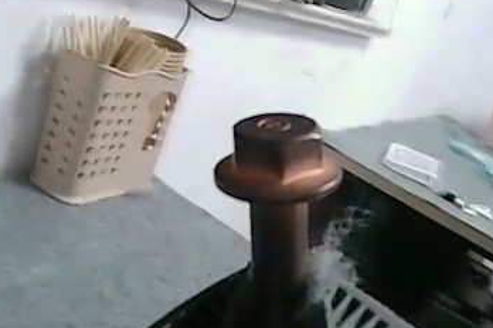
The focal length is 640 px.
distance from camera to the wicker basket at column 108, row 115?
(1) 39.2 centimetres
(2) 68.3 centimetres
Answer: (2)
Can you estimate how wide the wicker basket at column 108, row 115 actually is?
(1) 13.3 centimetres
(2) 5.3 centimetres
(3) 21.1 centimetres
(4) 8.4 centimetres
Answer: (1)
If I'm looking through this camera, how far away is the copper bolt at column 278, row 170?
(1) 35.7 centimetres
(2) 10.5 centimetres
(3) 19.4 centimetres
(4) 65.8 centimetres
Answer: (2)
